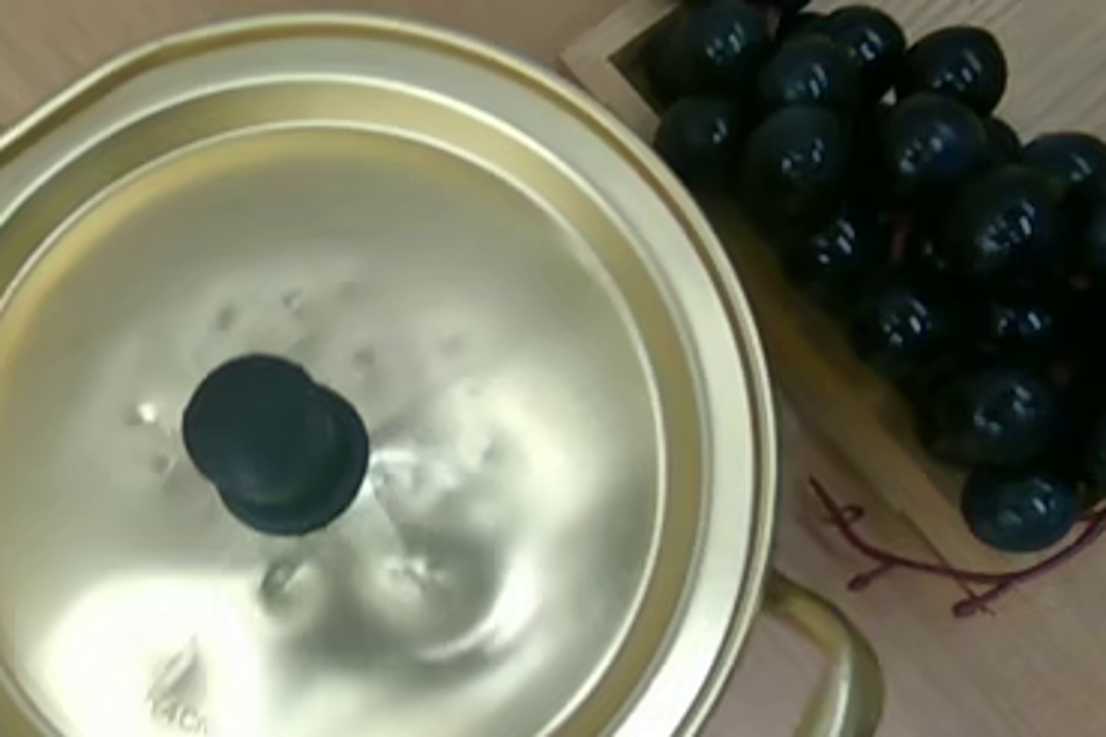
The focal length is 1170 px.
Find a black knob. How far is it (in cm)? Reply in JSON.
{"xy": [277, 444], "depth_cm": 18.1}
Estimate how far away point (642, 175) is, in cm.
21.1
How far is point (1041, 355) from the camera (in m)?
0.217
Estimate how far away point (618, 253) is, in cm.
21.2
